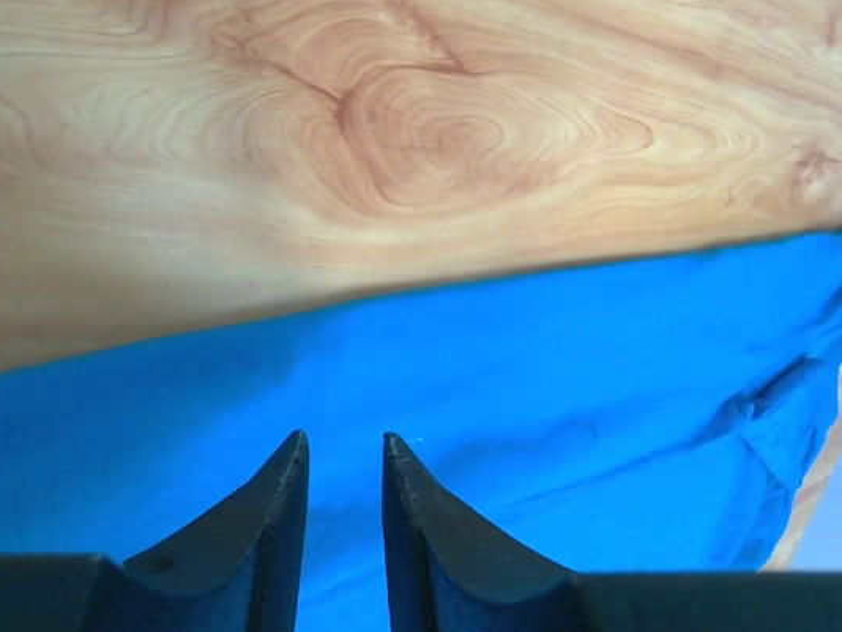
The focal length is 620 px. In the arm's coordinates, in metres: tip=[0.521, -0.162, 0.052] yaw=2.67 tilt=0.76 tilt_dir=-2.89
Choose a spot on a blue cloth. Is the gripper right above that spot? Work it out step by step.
Blue cloth: pixel (633, 413)
Going straight down, the gripper lands at: (277, 403)
Error right in the picture: about 0.199 m
Error up in the picture: about -0.060 m
Picture right, in the arm's axes = (cos(yaw), sin(yaw)) = (cos(2.67), sin(2.67)) = (-0.891, 0.454)
Picture up, in the arm's axes = (-sin(yaw), cos(yaw)) = (-0.454, -0.891)
Move = error right * picture right + error up * picture up = 0.199 * (-0.891, 0.454) + (-0.060) * (-0.454, -0.891) = (-0.150, 0.144) m
New position = tip + move = (0.521, -0.162) + (-0.150, 0.144) = (0.371, -0.018) m
Length of the move = sqrt((-0.150)^2 + 0.144^2) = 0.208 m
Lined up (within 0.02 m)? 0.208 >= 0.02, so no
